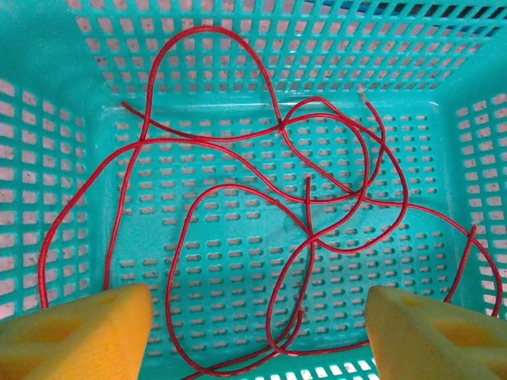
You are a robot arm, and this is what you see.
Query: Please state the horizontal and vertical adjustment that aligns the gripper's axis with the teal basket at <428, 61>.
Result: Right 0.119 metres, up 0.056 metres.
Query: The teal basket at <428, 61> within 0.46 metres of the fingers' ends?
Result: Yep.
